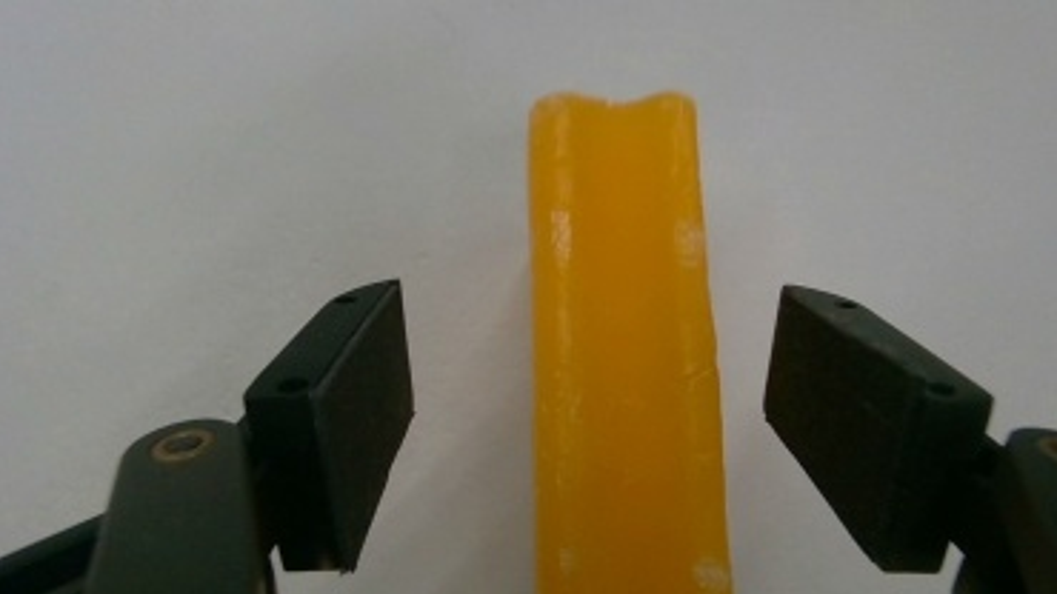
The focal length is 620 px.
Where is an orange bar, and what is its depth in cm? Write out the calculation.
Position in the image: (635, 581)
Opposite edges: (536, 391), (719, 388)
Size in the image = √((719 − 536)² + (391 − 388)²) = 183 px
Physical size ≈ 2.9 cm
Depth = focal length × physical size ÷ size in the image = 620 × 2.9 ÷ 183 = 9.8 cm
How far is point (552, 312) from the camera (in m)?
0.100
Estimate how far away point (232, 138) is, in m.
0.173
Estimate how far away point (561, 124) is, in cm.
10.6
